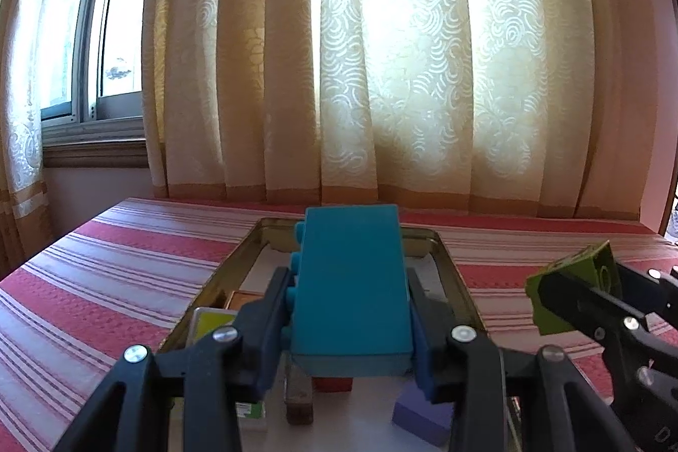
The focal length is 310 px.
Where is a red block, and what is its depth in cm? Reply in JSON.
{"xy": [333, 384], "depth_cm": 17.3}
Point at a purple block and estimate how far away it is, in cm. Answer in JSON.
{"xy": [424, 413], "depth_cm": 13.8}
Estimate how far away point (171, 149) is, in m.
0.488
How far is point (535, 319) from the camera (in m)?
0.118
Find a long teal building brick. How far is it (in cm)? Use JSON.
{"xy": [353, 282], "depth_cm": 10.3}
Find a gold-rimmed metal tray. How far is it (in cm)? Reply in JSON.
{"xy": [447, 256], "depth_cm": 27.7}
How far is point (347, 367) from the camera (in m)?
0.091
